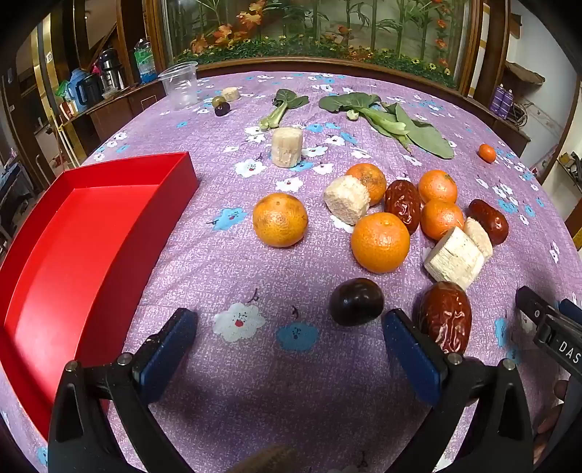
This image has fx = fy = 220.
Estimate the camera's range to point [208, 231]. The depth is 148mm.
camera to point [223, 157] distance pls Approximately 202mm.
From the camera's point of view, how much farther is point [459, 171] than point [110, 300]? Around 115mm deeper.
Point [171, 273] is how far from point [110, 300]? About 45mm apart.
